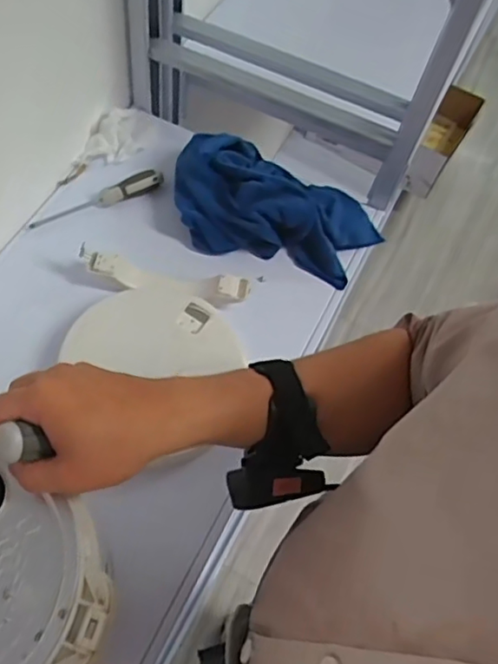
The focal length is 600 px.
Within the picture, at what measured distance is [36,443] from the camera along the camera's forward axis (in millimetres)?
390

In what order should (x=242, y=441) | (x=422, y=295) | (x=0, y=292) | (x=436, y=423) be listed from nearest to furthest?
(x=436, y=423) → (x=242, y=441) → (x=0, y=292) → (x=422, y=295)

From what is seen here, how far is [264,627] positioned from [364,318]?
173.0 centimetres

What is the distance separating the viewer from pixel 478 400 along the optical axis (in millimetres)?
308

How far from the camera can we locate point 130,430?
0.393 meters

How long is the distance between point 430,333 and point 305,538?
0.173 meters

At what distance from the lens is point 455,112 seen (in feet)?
6.850

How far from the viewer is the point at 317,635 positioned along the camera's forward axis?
338 millimetres

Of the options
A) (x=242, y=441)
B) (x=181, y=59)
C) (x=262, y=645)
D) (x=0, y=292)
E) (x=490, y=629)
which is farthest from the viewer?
(x=181, y=59)

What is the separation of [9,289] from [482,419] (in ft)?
1.996

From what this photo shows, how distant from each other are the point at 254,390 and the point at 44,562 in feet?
0.613

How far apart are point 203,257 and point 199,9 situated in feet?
5.176

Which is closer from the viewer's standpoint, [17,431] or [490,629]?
[490,629]

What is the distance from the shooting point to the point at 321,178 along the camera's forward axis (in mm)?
2289

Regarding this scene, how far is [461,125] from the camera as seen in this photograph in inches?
85.53

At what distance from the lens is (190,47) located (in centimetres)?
87.1

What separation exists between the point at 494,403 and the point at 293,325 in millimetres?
504

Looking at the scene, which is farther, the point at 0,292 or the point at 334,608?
the point at 0,292

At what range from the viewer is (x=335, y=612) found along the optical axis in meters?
0.334

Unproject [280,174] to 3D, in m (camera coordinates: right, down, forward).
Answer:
(0.040, -0.206, 0.795)

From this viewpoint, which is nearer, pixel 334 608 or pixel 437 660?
pixel 437 660

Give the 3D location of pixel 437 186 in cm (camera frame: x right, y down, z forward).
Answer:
(66.7, -52.0, 221.1)

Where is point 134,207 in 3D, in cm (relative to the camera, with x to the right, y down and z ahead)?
(-15.5, -16.8, 80.4)
